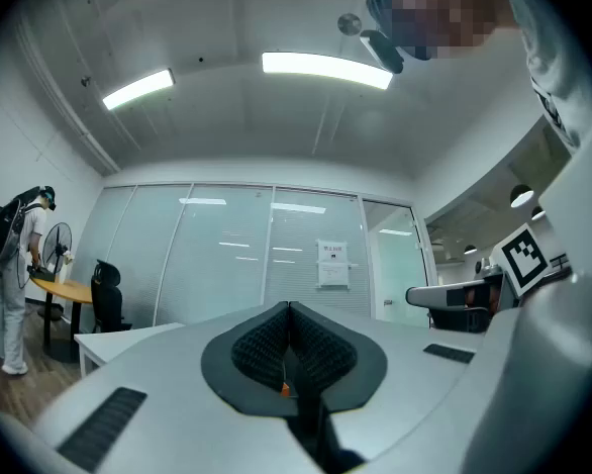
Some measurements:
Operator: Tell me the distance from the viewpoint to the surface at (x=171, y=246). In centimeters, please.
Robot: 162.7 cm
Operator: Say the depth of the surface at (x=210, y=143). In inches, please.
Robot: 92.8 in
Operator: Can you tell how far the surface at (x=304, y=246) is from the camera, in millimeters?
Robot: 1824 mm
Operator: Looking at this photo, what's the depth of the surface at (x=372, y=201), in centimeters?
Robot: 223.4 cm
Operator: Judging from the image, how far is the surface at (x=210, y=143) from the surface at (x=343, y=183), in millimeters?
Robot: 2551 mm
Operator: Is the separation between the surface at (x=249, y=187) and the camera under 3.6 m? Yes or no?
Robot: Yes
